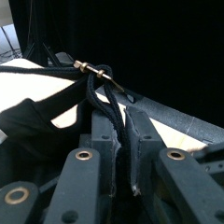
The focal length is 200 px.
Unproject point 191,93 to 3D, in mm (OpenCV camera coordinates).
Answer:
(438, -101, 1156)

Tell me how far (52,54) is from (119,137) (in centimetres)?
145.5

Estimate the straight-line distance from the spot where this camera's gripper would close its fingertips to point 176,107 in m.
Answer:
1.19

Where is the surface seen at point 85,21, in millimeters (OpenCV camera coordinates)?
(-168, -568, 1252)

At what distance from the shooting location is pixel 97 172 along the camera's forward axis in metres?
0.06

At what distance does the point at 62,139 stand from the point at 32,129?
0.02 m

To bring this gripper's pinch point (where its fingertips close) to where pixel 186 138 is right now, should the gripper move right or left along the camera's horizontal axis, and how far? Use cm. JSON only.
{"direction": "right", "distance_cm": 13.8}

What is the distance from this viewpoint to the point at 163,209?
0.226 ft

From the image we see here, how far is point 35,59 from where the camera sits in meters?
1.41

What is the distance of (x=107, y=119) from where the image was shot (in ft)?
0.31

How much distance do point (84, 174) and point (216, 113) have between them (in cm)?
122.4

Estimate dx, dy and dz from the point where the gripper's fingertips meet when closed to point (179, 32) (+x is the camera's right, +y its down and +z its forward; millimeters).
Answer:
(332, -402, 914)

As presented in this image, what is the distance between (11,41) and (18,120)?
5.901 ft

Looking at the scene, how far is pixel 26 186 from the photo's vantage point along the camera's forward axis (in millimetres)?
59

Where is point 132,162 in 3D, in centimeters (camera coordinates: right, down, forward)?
(0.9, 2.2, 8.9)

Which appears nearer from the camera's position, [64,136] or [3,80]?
[64,136]

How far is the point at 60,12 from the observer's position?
1.30m

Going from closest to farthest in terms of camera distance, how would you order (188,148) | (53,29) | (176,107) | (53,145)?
(53,145) → (188,148) → (176,107) → (53,29)

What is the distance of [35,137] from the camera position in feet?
0.36

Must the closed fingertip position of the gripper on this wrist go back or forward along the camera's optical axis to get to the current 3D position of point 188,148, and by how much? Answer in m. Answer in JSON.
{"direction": "forward", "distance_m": 0.258}

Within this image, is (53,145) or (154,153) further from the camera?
(53,145)

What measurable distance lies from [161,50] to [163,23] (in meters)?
0.14

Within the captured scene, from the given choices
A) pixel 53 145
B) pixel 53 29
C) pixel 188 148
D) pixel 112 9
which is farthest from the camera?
pixel 53 29

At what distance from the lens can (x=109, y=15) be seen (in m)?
1.16

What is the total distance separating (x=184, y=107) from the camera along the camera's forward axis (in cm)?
121.7

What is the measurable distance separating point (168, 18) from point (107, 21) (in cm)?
35.8

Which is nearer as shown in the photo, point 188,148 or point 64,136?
point 64,136
